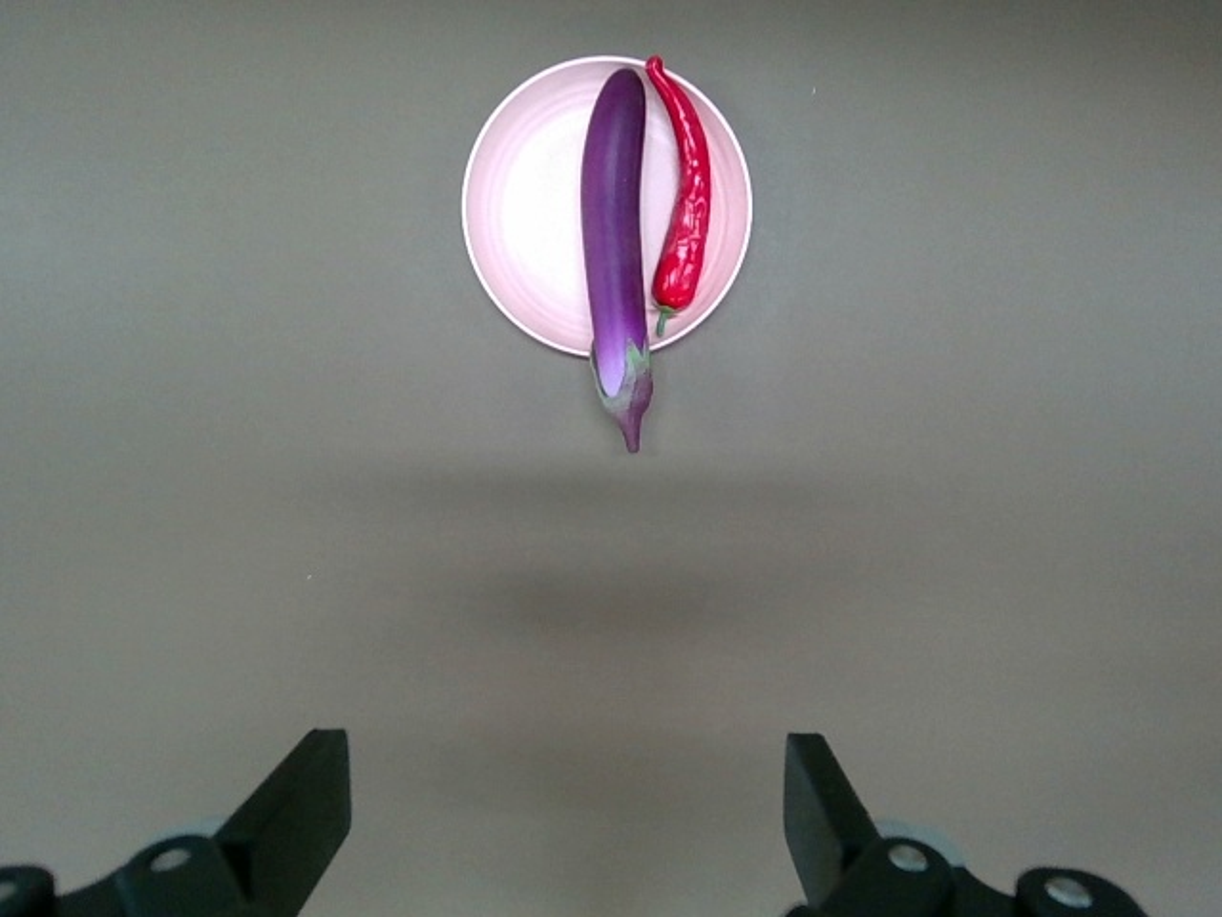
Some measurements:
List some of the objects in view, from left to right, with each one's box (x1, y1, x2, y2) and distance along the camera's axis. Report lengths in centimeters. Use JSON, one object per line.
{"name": "pink plate", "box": [462, 57, 752, 355], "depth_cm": 51.6}
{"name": "purple eggplant", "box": [580, 69, 653, 453], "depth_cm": 47.7}
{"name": "red chili pepper", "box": [645, 55, 712, 336], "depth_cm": 49.6}

